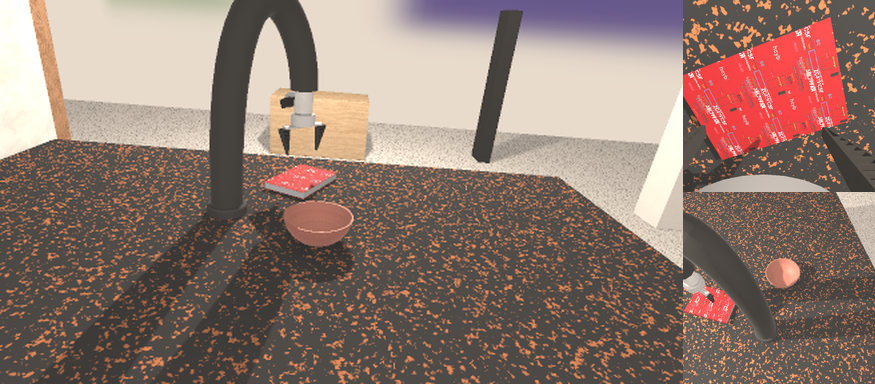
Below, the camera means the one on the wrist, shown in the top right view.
camera-nearest of the book seen at 769,91 and pixel 701,164 = The book seen at 769,91
camera-to-pixel 787,153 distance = 238 mm
pixel 697,106 z distance from camera = 185 mm
distance camera to pixel 739,90 = 182 mm
pixel 816,89 depth (from camera) = 189 mm
depth reading for pixel 845,29 = 189 mm
sensor-to-pixel 698,67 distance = 188 mm
